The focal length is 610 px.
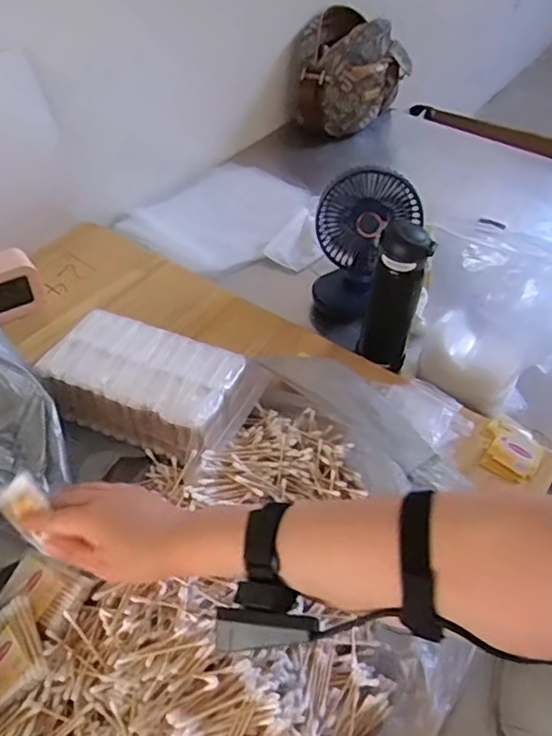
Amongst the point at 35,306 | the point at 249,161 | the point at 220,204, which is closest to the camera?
the point at 35,306

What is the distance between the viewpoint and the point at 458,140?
1.378 m

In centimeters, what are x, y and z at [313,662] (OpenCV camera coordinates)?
(3.1, 24.4, 50.8)

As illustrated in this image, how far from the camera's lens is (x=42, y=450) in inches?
23.15

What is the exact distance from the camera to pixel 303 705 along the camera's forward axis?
1.568 feet

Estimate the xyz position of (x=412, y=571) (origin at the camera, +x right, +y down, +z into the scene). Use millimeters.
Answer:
(86, 128, 385)

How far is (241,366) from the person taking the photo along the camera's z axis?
68.4 cm

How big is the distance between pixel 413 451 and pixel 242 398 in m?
0.198

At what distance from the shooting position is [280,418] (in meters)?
0.670

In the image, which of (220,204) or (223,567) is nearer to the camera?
(223,567)

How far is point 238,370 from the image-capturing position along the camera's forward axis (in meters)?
0.677

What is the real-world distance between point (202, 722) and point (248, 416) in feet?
1.058

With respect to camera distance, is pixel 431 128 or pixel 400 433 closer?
pixel 400 433

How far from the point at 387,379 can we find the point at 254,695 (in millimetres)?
414

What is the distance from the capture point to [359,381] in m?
0.664

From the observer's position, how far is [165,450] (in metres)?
0.660

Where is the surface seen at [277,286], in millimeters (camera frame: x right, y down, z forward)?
(2, -133, 995)

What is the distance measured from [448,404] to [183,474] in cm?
32.4

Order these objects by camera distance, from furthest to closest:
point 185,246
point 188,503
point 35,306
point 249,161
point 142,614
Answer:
point 249,161
point 185,246
point 35,306
point 188,503
point 142,614

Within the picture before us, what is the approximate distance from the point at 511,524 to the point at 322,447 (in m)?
0.298

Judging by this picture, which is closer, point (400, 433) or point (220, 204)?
point (400, 433)

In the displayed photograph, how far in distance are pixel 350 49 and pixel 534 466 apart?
100.4 cm

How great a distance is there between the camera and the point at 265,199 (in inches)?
45.34
